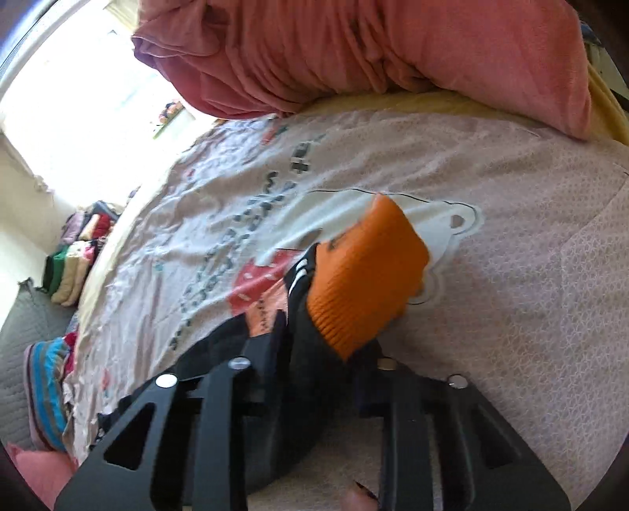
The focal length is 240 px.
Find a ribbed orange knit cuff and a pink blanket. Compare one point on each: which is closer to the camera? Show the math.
Ribbed orange knit cuff: at (368, 272), depth ~ 8.2 cm
Pink blanket: at (241, 59), depth ~ 23.1 cm
Depths: 8.2 < 23.1
Closer to the camera: ribbed orange knit cuff
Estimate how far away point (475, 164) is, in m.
0.119
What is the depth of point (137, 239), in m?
0.474
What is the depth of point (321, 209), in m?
0.176
